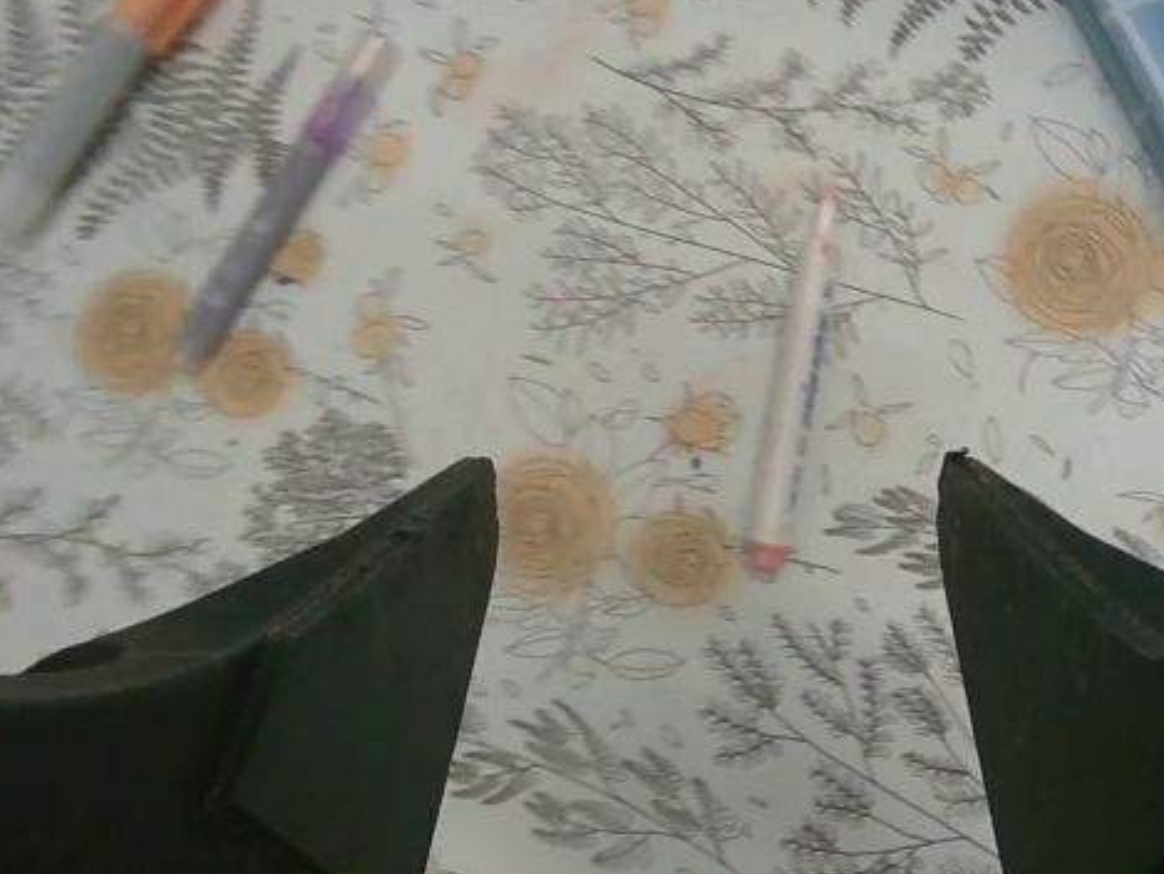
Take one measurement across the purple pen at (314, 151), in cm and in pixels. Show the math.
Real size ≈ 11.9 cm
Endpoints: (183, 358), (386, 40)
Size in the image = √((386 - 183)² + (358 - 40)²) = 377 px
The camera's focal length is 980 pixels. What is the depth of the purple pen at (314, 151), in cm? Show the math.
Depth = focal length · real size / size in the image = 980 · 11.9 / 377 = 30.9 cm
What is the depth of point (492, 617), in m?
0.28
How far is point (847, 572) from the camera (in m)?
0.27
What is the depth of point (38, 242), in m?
0.31
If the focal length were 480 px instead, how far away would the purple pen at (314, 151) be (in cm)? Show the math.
Depth = focal length · real size / size in the image = 480 · 11.9 / 377 = 15.2 cm
